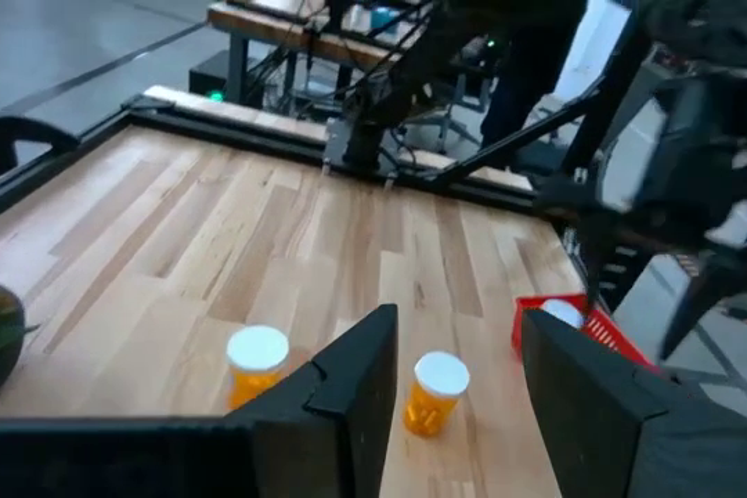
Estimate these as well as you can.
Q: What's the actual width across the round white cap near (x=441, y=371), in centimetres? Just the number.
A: 4.6
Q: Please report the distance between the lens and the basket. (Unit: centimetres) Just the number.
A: 51.7
